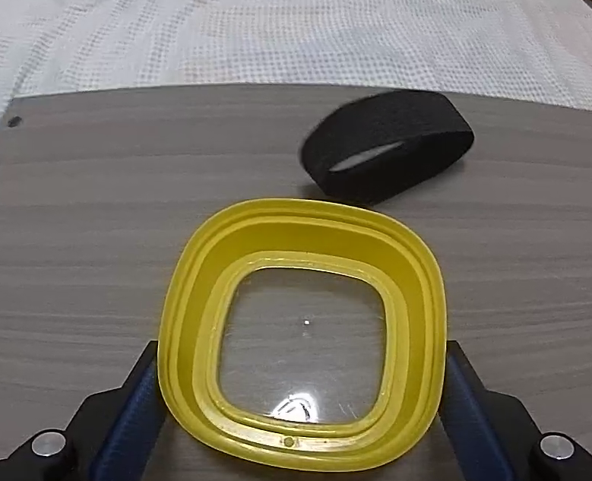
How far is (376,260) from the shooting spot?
0.445 feet

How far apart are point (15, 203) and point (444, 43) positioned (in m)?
0.41

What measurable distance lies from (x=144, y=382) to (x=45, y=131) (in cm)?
14.3

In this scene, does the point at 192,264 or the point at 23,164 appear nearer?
the point at 192,264

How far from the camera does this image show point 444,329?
0.384 ft

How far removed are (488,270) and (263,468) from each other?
101mm

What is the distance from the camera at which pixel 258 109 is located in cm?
19.6

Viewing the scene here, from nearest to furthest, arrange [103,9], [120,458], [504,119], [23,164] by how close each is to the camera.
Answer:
[120,458], [23,164], [504,119], [103,9]

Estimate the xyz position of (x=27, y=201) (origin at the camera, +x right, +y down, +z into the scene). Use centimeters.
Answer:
(-10.7, -1.6, 16.4)

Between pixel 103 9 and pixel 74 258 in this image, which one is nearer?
pixel 74 258

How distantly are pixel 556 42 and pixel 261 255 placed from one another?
507mm

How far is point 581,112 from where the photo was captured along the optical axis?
0.21 meters

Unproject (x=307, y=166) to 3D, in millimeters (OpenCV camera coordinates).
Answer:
(4, -24, 152)

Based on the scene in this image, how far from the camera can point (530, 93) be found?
38.6 centimetres

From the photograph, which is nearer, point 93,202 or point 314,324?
point 314,324

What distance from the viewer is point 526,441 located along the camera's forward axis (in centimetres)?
7.6

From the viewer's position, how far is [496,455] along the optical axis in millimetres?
74

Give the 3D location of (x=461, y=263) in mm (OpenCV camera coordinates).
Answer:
(58, 8, 157)

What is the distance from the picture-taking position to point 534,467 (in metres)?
0.07

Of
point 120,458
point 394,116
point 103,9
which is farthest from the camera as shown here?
point 103,9

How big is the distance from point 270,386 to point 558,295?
0.11m

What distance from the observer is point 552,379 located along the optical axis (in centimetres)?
13.4

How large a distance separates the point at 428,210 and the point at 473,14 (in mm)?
411
